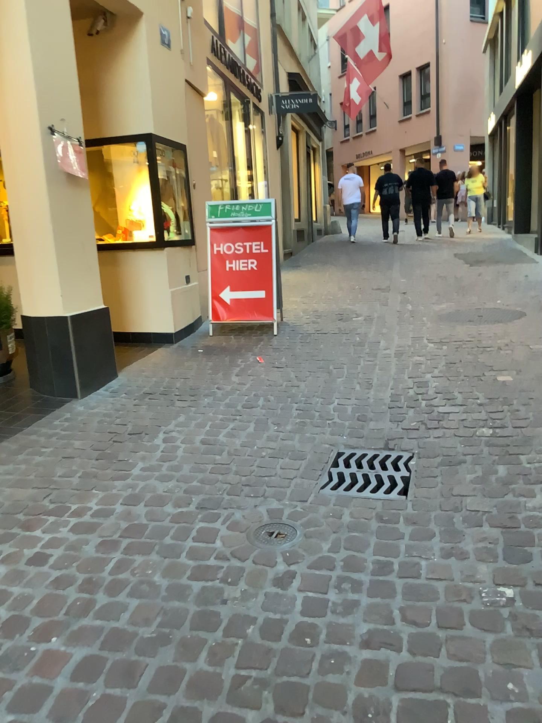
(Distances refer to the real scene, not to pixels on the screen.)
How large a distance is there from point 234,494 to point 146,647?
0.91 metres

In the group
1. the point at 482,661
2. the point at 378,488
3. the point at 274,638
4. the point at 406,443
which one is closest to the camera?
the point at 482,661

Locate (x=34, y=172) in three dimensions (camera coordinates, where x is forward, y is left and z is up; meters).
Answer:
(3.66, 1.43, 1.10)

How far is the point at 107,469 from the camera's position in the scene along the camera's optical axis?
2.80m

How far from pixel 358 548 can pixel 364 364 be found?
2.25 meters

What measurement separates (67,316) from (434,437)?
2.31 meters

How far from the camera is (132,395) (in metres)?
3.82

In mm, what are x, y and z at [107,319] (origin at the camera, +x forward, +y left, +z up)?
(4273, 1154, 244)

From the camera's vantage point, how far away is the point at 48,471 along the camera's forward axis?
9.18 feet

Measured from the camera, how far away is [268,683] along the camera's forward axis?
5.00 feet

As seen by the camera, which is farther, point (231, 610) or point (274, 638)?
point (231, 610)

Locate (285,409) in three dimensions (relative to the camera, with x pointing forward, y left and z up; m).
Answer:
(3.46, -0.09, -0.32)

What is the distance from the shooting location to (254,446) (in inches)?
118

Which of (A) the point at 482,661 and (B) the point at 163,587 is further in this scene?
(B) the point at 163,587

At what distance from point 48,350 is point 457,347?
2.82 metres

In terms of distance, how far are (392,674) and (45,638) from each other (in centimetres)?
96

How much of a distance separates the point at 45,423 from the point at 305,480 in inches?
64.3

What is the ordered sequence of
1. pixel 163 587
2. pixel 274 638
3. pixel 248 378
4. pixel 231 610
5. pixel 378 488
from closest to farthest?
pixel 274 638 < pixel 231 610 < pixel 163 587 < pixel 378 488 < pixel 248 378

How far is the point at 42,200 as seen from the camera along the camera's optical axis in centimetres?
367

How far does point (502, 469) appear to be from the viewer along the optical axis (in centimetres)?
253

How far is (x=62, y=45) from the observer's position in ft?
11.7

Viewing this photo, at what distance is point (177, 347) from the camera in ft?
16.3

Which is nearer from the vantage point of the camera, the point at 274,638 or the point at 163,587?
the point at 274,638
